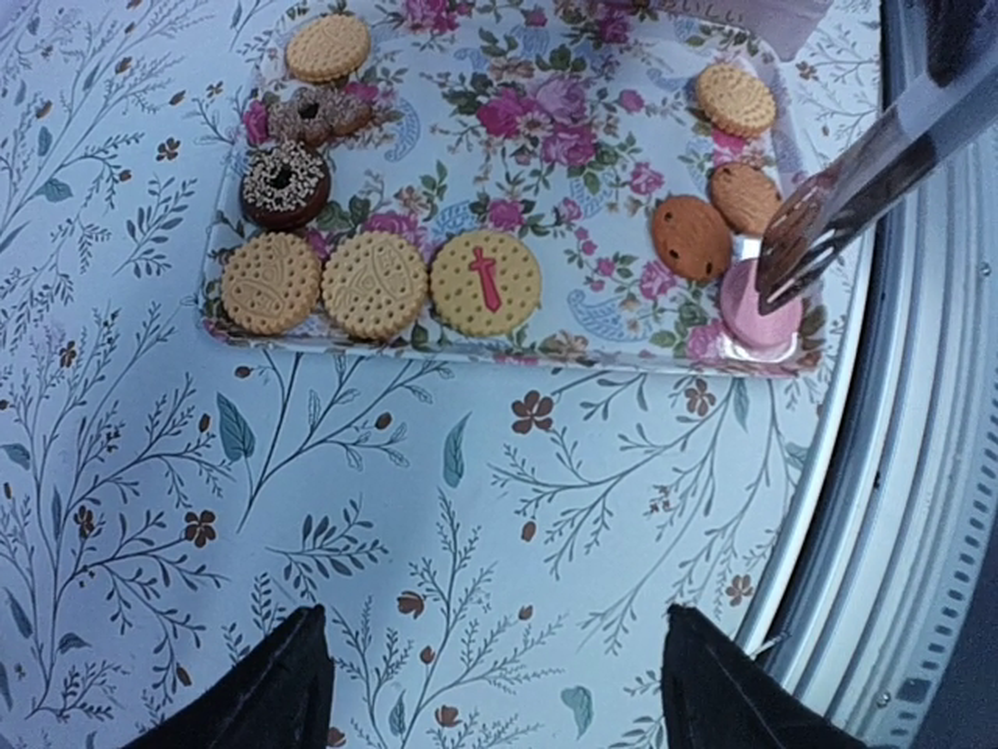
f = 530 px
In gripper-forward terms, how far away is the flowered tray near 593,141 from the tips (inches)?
8.3 inches from the fingertips.
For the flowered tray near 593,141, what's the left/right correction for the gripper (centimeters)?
Around 4.8 centimeters to the right.
